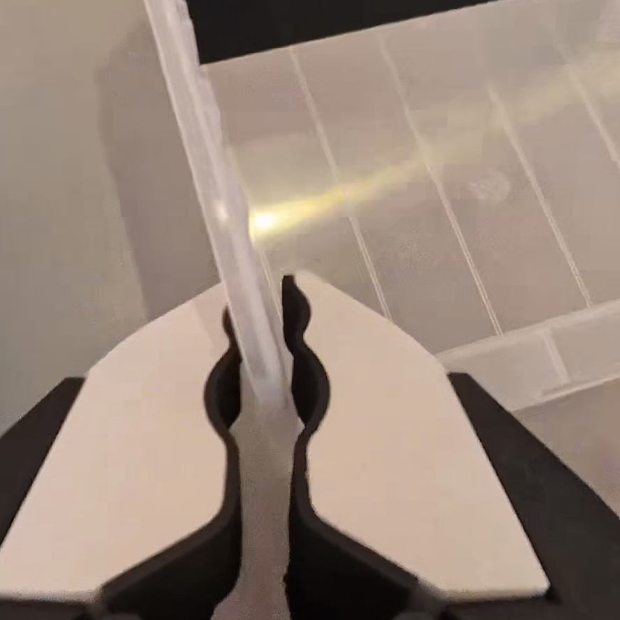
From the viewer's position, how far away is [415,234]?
0.682ft

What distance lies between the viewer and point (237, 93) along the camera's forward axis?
0.21m

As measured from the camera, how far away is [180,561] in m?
0.07

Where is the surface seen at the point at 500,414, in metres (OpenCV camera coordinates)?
(0.029, 0.016, 0.088)

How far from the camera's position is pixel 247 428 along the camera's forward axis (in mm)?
228

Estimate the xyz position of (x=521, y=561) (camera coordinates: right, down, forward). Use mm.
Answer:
(25, 30, 67)

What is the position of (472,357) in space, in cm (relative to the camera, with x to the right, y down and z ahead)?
(4.2, 1.3, 14.8)

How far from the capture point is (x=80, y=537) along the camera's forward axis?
2.59 inches

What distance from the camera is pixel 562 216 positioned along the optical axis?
218mm

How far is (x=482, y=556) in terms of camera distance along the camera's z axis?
67 millimetres

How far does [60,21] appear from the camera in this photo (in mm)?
303

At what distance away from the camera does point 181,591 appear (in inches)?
2.63
